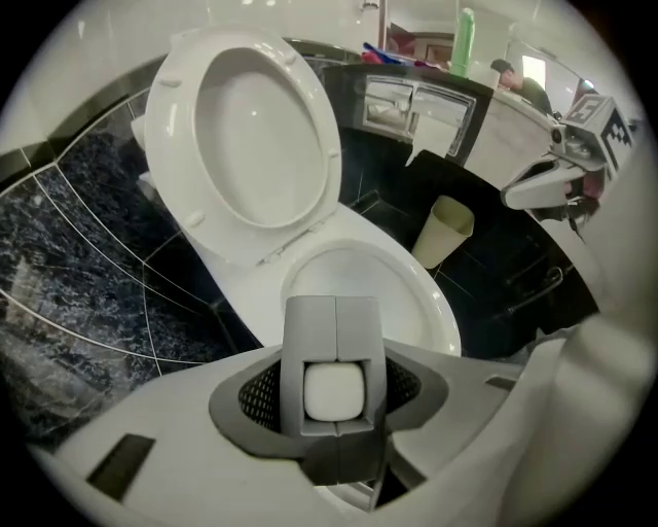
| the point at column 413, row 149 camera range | 0.341 metres |
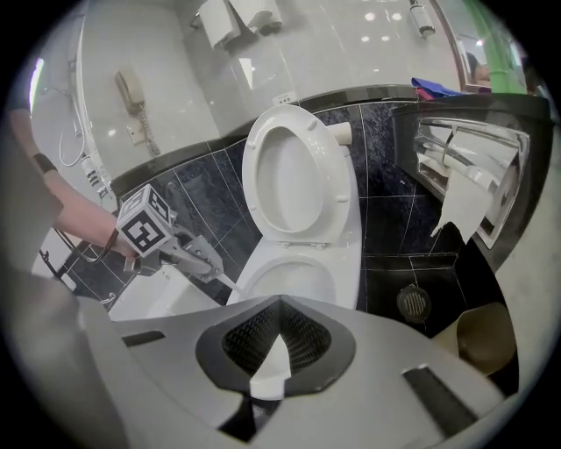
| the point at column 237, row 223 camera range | 0.764 metres |
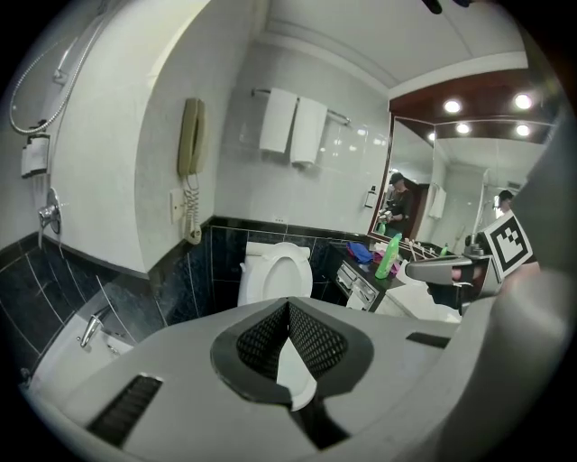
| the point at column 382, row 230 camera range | 0.979 metres |
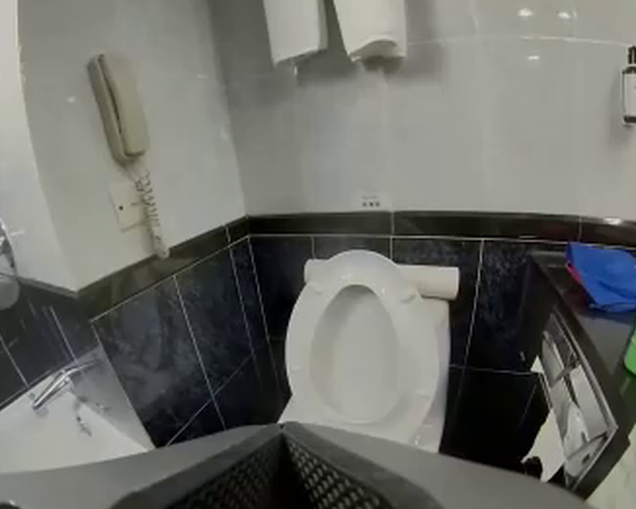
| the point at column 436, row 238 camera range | 0.740 metres |
